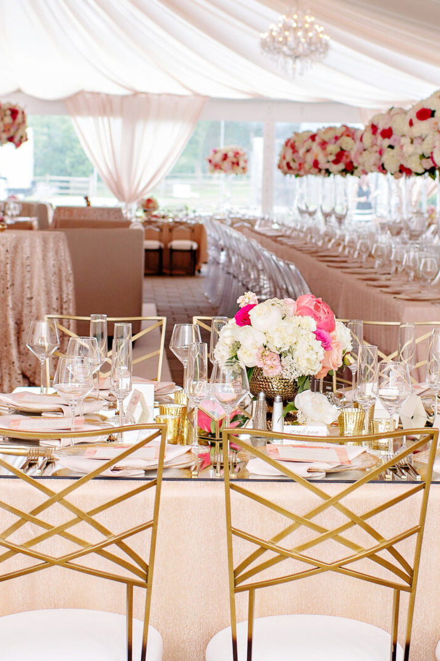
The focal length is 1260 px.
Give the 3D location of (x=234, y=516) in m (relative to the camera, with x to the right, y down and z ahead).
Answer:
(0.03, 0.40, 2.78)

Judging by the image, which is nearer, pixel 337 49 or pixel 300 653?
pixel 300 653

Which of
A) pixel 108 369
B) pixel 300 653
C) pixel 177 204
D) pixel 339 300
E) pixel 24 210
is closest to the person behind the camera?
pixel 300 653

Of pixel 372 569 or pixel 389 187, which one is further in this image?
pixel 389 187

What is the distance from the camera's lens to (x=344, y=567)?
2726 millimetres

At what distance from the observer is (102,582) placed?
2880mm

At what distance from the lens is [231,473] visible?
273 cm

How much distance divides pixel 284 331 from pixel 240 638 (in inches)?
30.6

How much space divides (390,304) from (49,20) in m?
10.9

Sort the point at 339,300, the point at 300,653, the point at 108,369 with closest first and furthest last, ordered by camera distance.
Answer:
the point at 300,653 < the point at 108,369 < the point at 339,300

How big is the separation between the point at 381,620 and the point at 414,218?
7.01 m

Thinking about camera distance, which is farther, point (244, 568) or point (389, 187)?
point (389, 187)

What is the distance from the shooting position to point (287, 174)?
496 inches

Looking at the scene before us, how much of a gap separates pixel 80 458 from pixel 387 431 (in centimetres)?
73

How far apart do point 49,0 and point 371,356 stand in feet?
42.1

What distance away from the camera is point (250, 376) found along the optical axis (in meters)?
3.18

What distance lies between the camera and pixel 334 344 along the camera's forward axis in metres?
3.15

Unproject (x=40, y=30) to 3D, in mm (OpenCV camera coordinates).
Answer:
(-2307, -3847, 16094)

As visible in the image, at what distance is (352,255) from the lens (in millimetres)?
8630

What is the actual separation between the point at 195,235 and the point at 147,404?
46.9 ft

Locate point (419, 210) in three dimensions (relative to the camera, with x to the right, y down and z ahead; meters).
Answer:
(1.68, -1.01, 10.59)

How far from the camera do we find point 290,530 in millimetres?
2402

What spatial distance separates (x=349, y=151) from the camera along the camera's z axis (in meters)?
9.98
